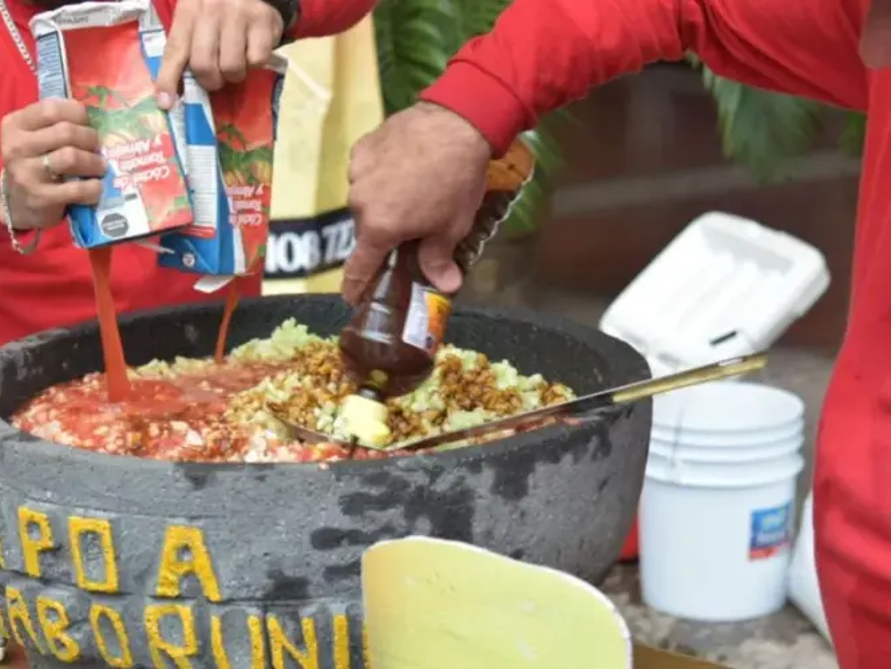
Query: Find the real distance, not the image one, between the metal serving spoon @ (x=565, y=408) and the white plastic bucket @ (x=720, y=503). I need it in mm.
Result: 1108 mm
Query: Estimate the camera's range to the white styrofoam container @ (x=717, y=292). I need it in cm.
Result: 275.8 cm
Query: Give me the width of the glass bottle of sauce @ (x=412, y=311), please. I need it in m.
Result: 0.070 m
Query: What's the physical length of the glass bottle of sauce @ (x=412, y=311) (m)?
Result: 0.260 m
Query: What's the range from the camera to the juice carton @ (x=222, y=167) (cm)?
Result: 156.0 cm
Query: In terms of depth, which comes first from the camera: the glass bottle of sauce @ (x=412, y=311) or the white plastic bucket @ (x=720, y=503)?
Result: the glass bottle of sauce
